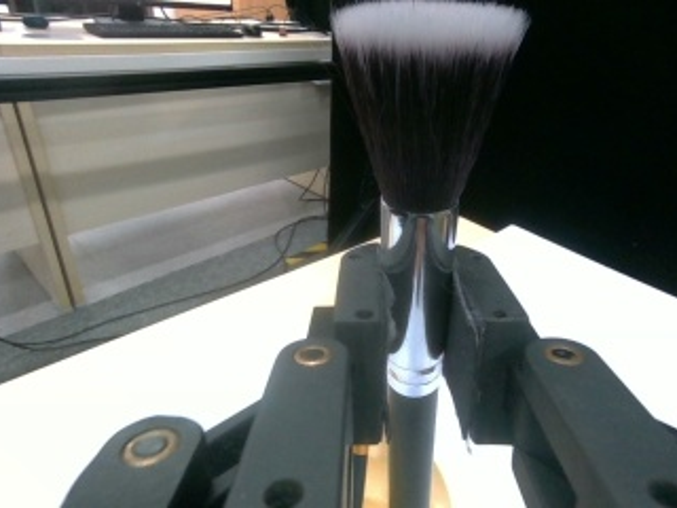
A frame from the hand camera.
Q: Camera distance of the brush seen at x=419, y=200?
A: 8.0 cm
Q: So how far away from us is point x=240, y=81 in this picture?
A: 104.0 cm
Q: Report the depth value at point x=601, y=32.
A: 91.6 cm
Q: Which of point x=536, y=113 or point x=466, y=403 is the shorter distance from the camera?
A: point x=466, y=403
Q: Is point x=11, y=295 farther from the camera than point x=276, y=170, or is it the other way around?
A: point x=276, y=170
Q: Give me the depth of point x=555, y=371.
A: 6.5 cm
